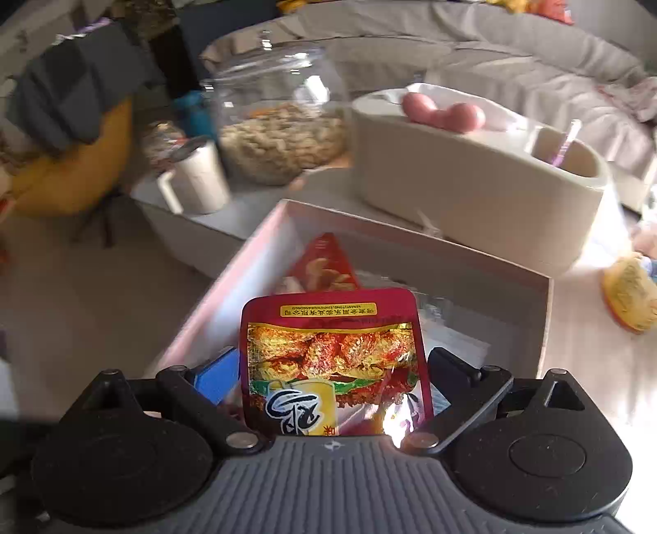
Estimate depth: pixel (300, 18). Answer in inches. 60.1 in
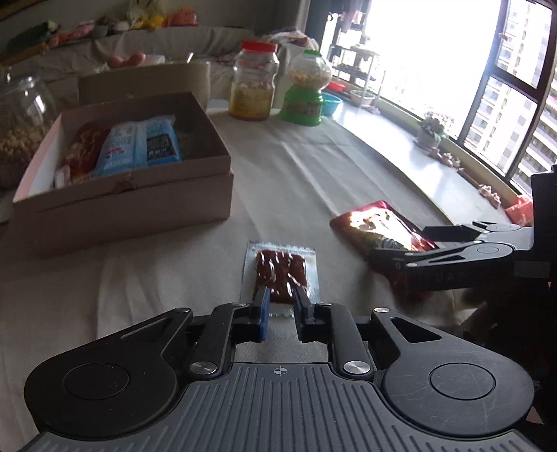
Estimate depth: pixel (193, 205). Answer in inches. 8.5 in
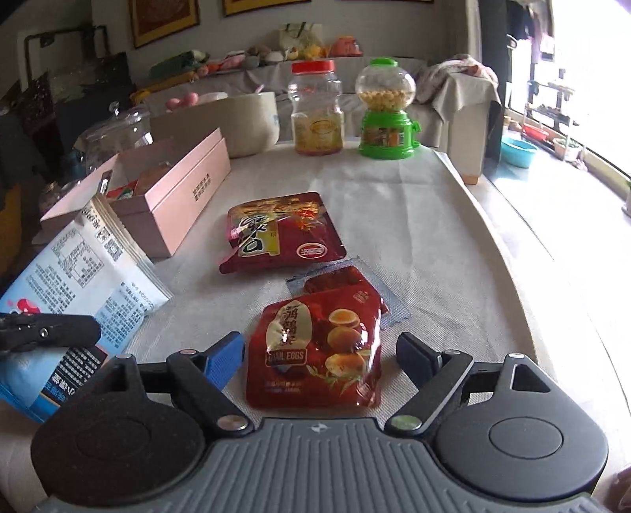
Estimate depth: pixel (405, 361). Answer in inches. 4.8 in
